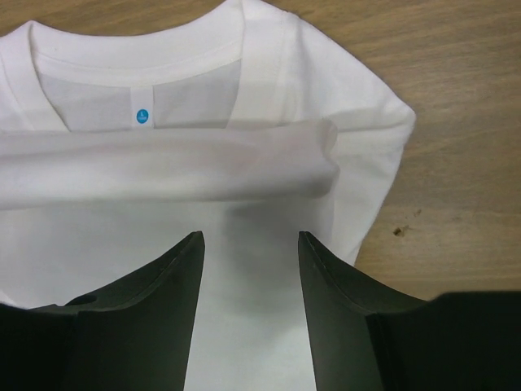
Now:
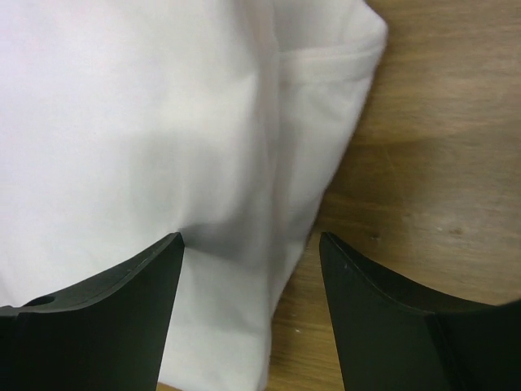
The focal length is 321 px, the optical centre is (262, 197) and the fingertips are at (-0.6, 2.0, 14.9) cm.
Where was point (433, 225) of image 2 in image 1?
[434, 221]
